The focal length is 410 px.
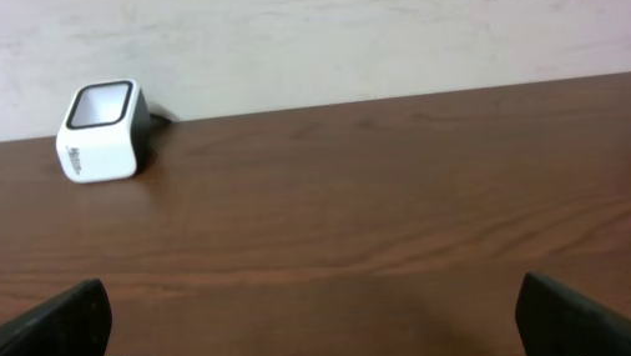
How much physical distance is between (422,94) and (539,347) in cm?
55.4

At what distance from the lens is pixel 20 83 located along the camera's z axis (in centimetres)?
56.3

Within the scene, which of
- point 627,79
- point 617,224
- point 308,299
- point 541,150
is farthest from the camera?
point 627,79

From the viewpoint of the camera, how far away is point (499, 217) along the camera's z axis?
365mm

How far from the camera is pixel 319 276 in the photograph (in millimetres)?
325

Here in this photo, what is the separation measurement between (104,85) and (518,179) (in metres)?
0.501

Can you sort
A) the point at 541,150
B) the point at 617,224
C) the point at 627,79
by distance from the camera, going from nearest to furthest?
the point at 617,224
the point at 541,150
the point at 627,79

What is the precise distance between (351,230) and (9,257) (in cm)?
32.6

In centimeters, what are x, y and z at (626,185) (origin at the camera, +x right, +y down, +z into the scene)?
(29.5, 0.7, 38.7)

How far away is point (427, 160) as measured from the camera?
1.498 ft

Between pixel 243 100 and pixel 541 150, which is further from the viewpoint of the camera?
pixel 243 100

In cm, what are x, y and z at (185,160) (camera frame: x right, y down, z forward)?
(-16.5, -2.2, 50.8)

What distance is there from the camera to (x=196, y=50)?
55.2cm

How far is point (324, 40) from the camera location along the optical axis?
0.555 metres

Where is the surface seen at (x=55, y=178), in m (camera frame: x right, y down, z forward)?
(-0.329, 0.000, 0.501)

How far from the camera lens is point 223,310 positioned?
0.998 ft

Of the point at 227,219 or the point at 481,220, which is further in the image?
the point at 227,219

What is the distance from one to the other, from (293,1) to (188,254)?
0.352 m

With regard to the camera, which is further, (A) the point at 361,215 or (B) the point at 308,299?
(A) the point at 361,215

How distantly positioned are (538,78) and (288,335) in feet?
1.769

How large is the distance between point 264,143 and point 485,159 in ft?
0.873

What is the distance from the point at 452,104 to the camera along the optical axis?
575 mm

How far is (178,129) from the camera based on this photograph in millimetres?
587
